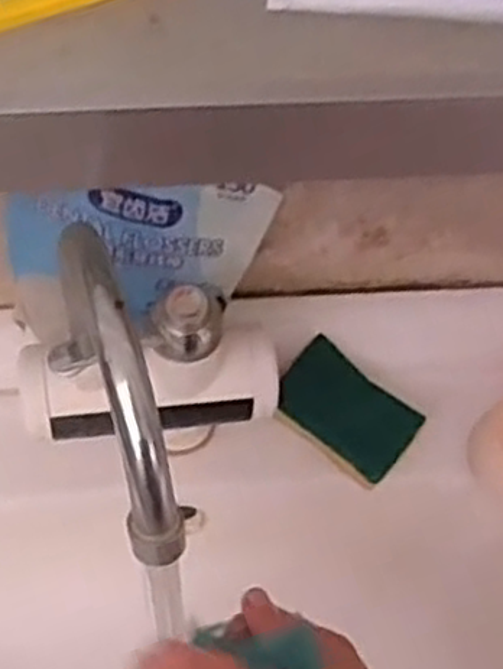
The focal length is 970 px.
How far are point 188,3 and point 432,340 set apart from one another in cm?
36.7

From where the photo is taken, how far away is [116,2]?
14.58 inches

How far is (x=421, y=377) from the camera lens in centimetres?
68.7

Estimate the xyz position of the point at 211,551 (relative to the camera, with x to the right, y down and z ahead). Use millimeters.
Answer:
(-27, 148, 647)

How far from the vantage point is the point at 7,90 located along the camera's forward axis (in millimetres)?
345

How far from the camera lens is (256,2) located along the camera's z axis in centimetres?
37.4

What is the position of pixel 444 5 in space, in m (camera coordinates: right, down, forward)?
(0.067, -0.115, 0.370)

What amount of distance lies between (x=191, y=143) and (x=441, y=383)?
0.360 m

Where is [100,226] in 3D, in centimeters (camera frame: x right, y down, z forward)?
(-8.3, -5.8, 53.4)

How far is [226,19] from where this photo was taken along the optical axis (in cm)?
37.2

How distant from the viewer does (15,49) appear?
1.156 ft

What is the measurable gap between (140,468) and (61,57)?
152 millimetres

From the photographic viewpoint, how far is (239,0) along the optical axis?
0.376 metres

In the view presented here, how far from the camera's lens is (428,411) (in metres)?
0.690

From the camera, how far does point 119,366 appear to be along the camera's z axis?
1.200ft
